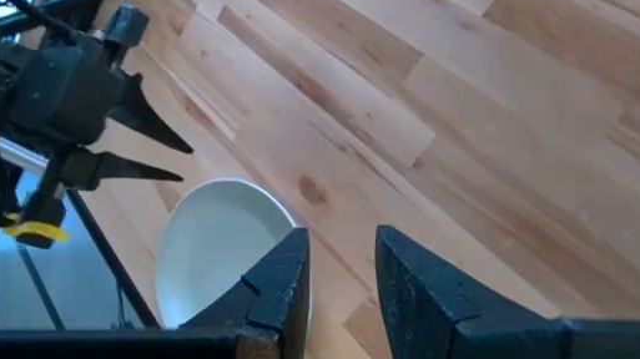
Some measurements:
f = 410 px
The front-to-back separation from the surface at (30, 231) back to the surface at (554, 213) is 4.1 cm.
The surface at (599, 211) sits 27.2 cm from the camera.
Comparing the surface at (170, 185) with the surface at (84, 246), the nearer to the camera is the surface at (170, 185).
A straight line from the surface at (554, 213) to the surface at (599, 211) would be 2.6 cm long.
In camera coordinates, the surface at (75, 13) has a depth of 55.3 cm.
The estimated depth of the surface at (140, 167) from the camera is 30.6 cm.
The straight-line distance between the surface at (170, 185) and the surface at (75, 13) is 30.9 cm.
